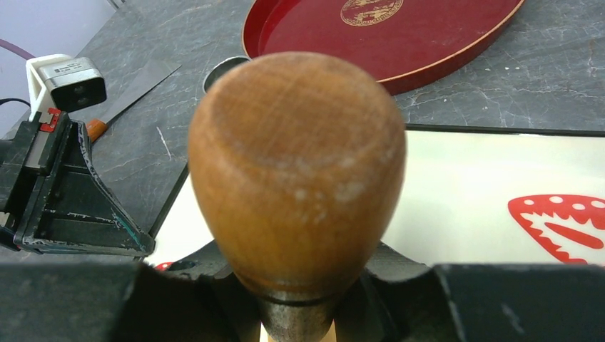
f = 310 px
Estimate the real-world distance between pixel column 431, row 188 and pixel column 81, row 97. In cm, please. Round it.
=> Around 30 cm.
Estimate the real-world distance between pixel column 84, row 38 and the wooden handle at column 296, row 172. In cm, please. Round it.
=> Around 82 cm.
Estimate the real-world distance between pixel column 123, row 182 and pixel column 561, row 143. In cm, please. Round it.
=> Around 39 cm.
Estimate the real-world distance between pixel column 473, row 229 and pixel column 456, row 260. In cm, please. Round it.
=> Around 2 cm.
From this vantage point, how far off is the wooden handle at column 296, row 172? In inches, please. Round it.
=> I'd estimate 2 in.
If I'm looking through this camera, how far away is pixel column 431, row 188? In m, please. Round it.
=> That's 0.21 m.
